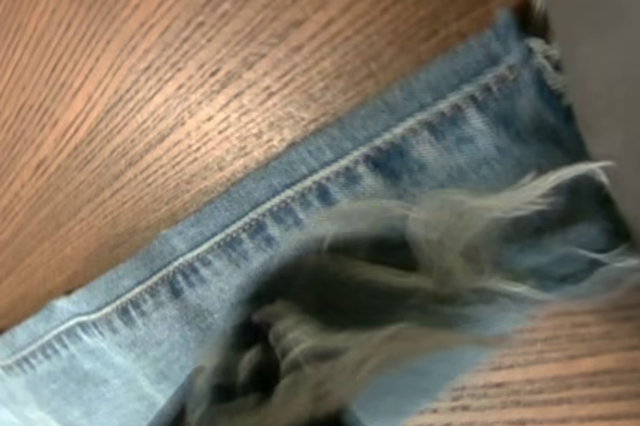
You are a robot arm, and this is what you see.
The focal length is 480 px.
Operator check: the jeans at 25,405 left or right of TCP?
left
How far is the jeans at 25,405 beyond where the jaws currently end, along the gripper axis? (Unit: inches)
about 6.6 in
